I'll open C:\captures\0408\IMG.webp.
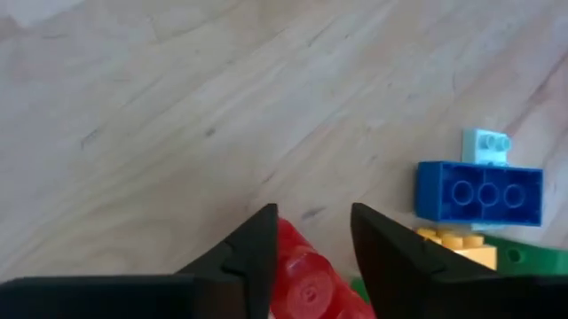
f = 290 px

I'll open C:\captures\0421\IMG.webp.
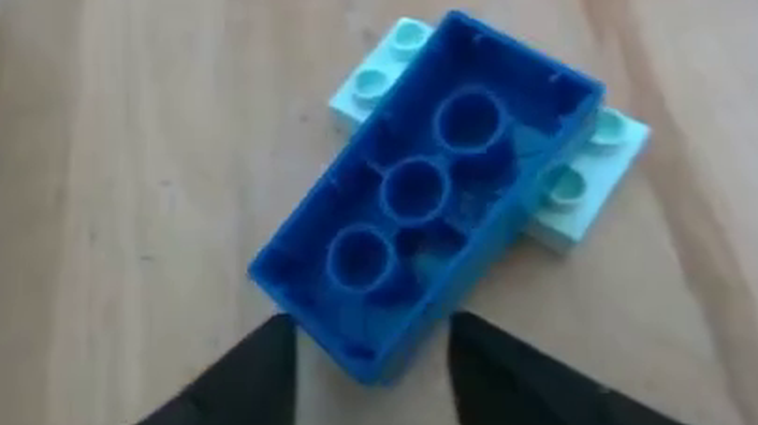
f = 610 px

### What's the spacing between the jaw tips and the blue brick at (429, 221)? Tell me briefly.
1 inch, roughly.

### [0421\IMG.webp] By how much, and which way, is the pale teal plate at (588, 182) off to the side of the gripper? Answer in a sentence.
That's 2 inches right.

